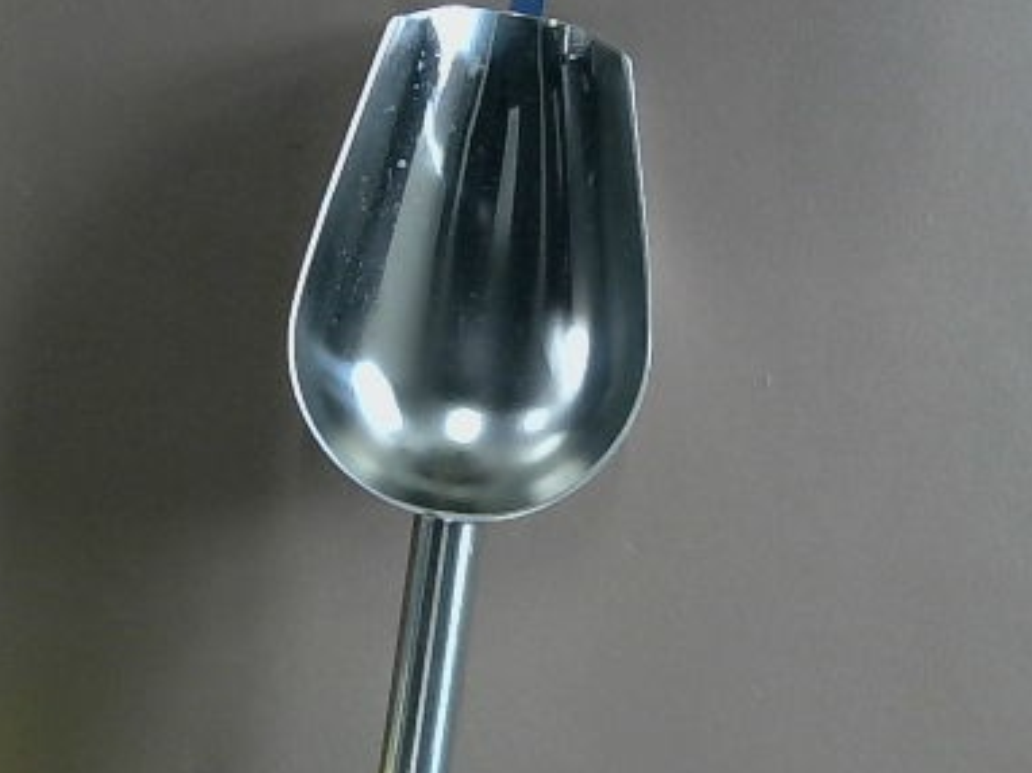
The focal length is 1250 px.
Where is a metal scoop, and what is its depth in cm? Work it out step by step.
Pixel: (471, 306)
Opposite edges: (320, 441), (617, 441)
Size in pixels = 617 - 320 = 297 px
Physical size ≈ 8.1 cm
Distance = focal length * physical size / size in pixels = 1250 * 8.1 / 297 = 34.1 cm
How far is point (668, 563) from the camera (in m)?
0.384
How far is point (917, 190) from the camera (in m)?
0.379
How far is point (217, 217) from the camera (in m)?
0.380
